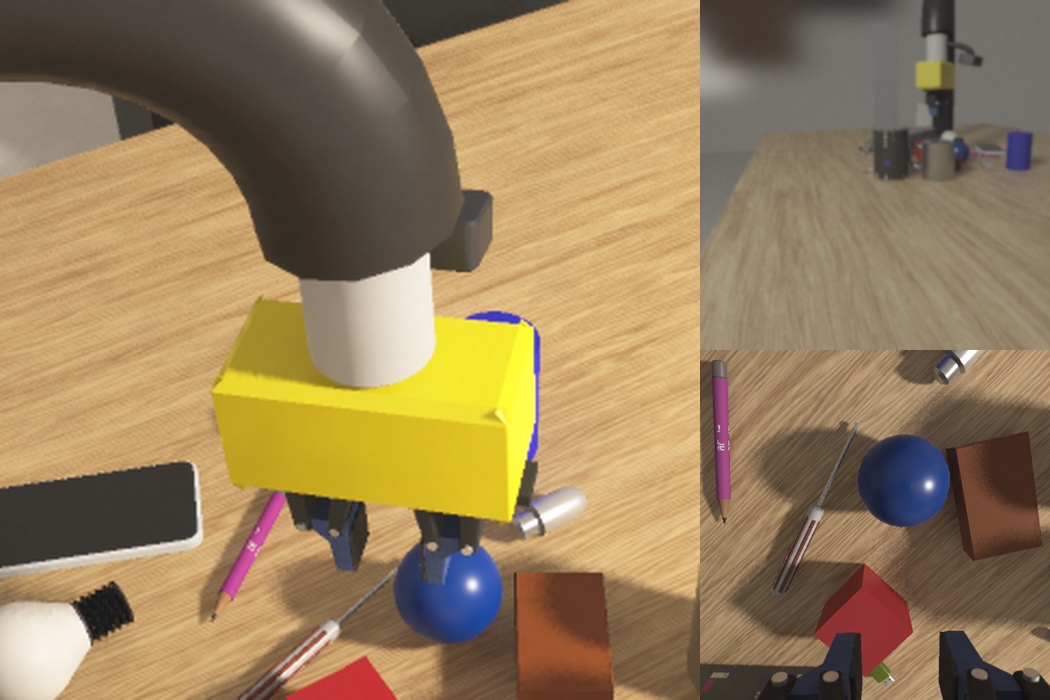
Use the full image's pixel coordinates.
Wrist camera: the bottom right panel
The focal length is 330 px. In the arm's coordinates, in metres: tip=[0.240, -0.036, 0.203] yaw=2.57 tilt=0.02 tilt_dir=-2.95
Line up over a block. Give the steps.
Block: at (867, 616)
Where the gripper would land: (889, 560)
Error right in the picture: about -0.016 m
Error up in the picture: about -0.021 m
Picture right, in the arm's axes = (cos(yaw), sin(yaw)) = (cos(2.57), sin(2.57)) = (-0.841, 0.541)
Picture up, in the arm's axes = (-sin(yaw), cos(yaw)) = (-0.541, -0.841)
Move = error right * picture right + error up * picture up = -0.016 * (-0.841, 0.541) + (-0.021) * (-0.541, -0.841) = (0.025, 0.009) m
Goal = tip + move = (0.240, -0.036) + (0.025, 0.009) = (0.265, -0.027) m
Distance to move = sqrt(0.025^2 + 0.009^2) = 0.027 m
Lined up already (within 0.02 m)? 0.027 >= 0.02, so no
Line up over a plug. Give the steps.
Plug: at (882, 674)
Where the gripper would land: (889, 560)
Error right in the picture: about -0.007 m
Error up in the picture: about -0.089 m
Picture right, in the arm's axes = (cos(yaw), sin(yaw)) = (cos(2.57), sin(2.57)) = (-0.841, 0.541)
Picture up, in the arm's axes = (-sin(yaw), cos(yaw)) = (-0.541, -0.841)
Move = error right * picture right + error up * picture up = -0.007 * (-0.841, 0.541) + (-0.089) * (-0.541, -0.841) = (0.054, 0.071) m
Goal = tip + move = (0.240, -0.036) + (0.054, 0.071) = (0.294, 0.035) m
Distance to move = sqrt(0.054^2 + 0.071^2) = 0.089 m
Lined up already (within 0.02 m)? 0.089 >= 0.02, so no
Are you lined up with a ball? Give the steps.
Ball: at (903, 480)
Where the gripper would land: (889, 560)
Error right in the picture: about 0.007 m
Error up in the picture: about 0.064 m
Picture right, in the arm's axes = (cos(yaw), sin(yaw)) = (cos(2.57), sin(2.57)) = (-0.841, 0.541)
Picture up, in the arm's axes = (-sin(yaw), cos(yaw)) = (-0.541, -0.841)
Move = error right * picture right + error up * picture up = 0.007 * (-0.841, 0.541) + 0.064 * (-0.541, -0.841) = (-0.041, -0.050) m
Goal = tip + move = (0.240, -0.036) + (-0.041, -0.050) = (0.199, -0.086) m
Distance to move = sqrt((-0.041)^2 + (-0.050)^2) = 0.065 m
Lined up (within 0.02 m)? 0.065 >= 0.02, so no
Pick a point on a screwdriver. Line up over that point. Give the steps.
Screwdriver: at (806, 531)
Where the gripper would land: (889, 560)
Error right in the picture: about -0.058 m
Error up in the picture: about 0.027 m
Picture right, in the arm's axes = (cos(yaw), sin(yaw)) = (cos(2.57), sin(2.57)) = (-0.841, 0.541)
Picture up, in the arm's axes = (-sin(yaw), cos(yaw)) = (-0.541, -0.841)
Move = error right * picture right + error up * picture up = -0.058 * (-0.841, 0.541) + 0.027 * (-0.541, -0.841) = (0.034, -0.054) m
Goal = tip + move = (0.240, -0.036) + (0.034, -0.054) = (0.274, -0.090) m
Distance to move = sqrt(0.034^2 + (-0.054)^2) = 0.064 m
Lined up already (within 0.02 m)? 0.064 >= 0.02, so no
